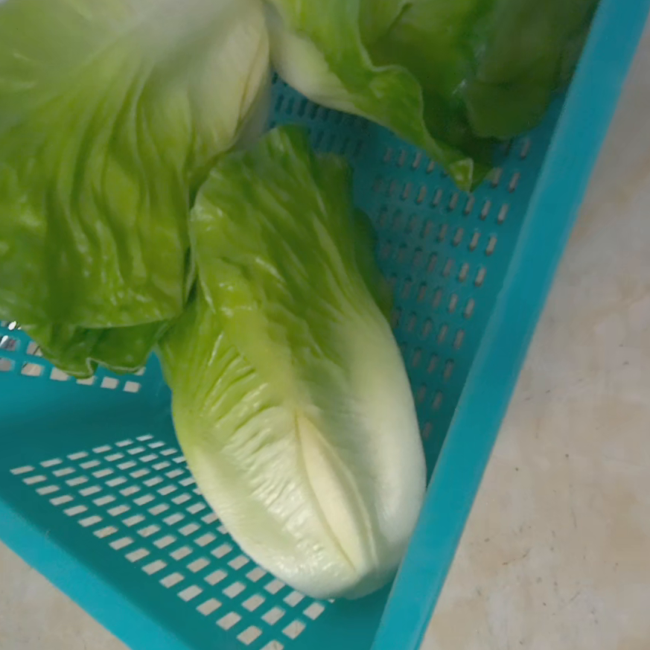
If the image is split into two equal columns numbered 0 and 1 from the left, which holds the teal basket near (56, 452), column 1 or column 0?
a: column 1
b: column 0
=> b
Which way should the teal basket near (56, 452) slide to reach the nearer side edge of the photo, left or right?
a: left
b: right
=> a
